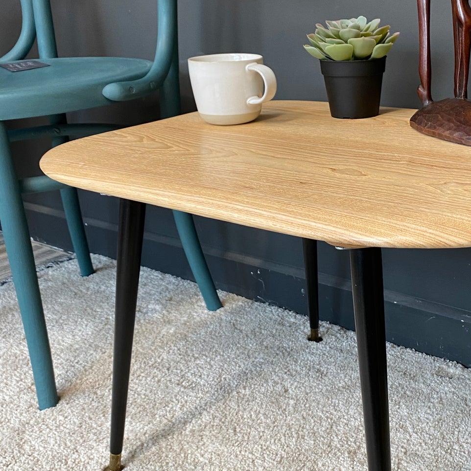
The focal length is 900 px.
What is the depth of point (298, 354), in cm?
123.1
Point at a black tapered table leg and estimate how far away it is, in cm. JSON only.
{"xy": [375, 424], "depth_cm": 75.9}
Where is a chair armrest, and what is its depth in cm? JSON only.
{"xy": [163, 5], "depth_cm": 119.9}
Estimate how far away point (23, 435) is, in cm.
106.2
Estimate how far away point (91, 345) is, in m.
1.27
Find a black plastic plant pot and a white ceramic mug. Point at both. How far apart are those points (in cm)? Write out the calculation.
Black plastic plant pot: at (354, 86), depth ≈ 98.3 cm
White ceramic mug: at (230, 86), depth ≈ 96.7 cm
Difference in the image plane ≈ 13.3 cm
Depth difference = 98.3 - 96.7 = 1.6 cm
Distance = √(difference in the image plane² + depth difference²) = √(13.3² + 1.6²) = 13.4 cm
